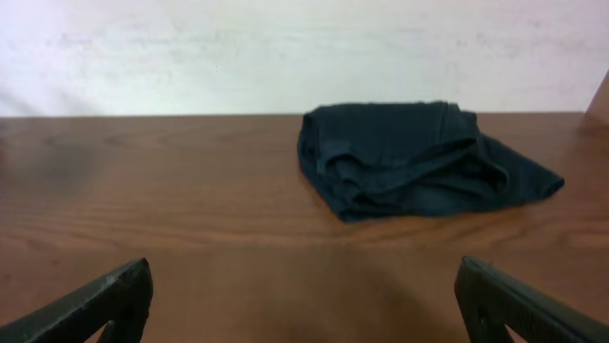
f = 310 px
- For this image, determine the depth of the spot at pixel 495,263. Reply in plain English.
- The camera is separated from the spot at pixel 495,263 by 11.6 inches.
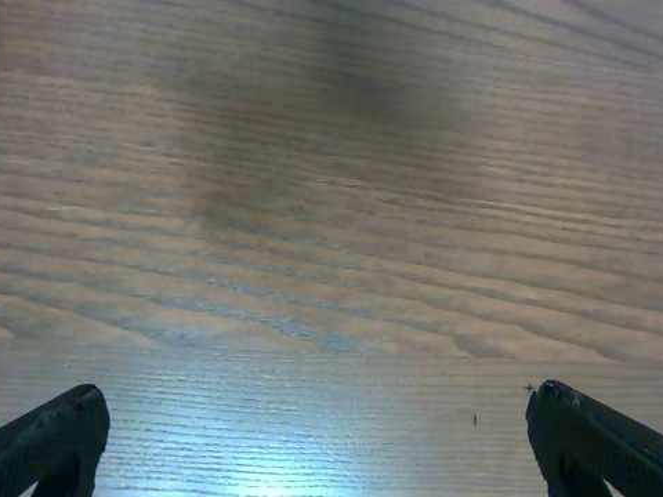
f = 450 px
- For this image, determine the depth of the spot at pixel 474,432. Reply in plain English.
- The camera is separated from the spot at pixel 474,432 by 10.3 inches.
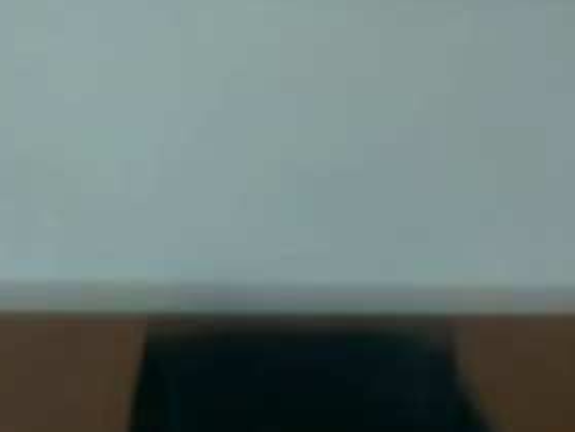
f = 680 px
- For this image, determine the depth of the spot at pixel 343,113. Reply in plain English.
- The camera is separated from the spot at pixel 343,113 by 23.3 inches.
